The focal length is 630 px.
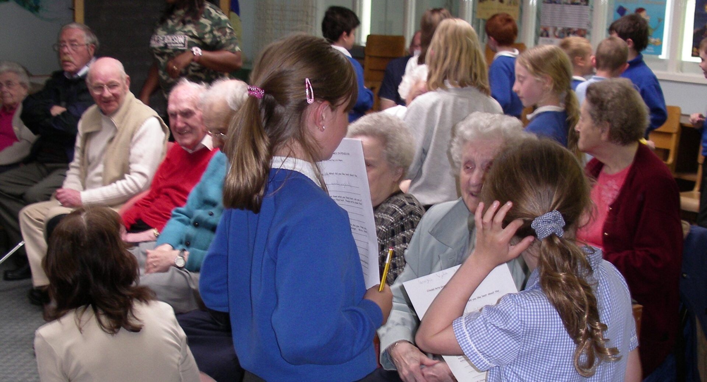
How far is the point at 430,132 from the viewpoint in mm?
3023

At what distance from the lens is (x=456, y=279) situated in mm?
1251

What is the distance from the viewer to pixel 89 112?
11.0 ft

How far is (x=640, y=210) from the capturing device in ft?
7.04

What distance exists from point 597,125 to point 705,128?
1.99 m

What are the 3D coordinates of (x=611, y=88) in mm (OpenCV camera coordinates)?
(958, -380, 2332)

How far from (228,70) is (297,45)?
244cm

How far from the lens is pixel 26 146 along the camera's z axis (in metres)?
4.19

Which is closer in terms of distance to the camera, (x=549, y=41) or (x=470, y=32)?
(x=470, y=32)

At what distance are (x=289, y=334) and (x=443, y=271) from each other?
0.57 metres

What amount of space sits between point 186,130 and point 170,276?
659 millimetres

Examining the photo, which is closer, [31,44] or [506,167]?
[506,167]

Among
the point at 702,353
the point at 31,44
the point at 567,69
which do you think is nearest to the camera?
the point at 702,353

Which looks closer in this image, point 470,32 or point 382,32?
point 470,32

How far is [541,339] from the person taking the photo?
119cm

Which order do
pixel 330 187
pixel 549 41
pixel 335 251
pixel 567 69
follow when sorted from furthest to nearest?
pixel 549 41 > pixel 567 69 > pixel 330 187 > pixel 335 251

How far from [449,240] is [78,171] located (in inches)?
92.7

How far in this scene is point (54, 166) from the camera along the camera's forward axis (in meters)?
4.00

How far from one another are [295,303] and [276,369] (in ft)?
0.76

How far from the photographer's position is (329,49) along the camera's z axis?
1208 millimetres

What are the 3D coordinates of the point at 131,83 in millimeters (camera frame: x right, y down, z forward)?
(-1499, -728, 4242)

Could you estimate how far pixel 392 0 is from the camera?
812 centimetres

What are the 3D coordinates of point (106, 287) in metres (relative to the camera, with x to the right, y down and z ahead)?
(-0.67, 0.26, 1.71)
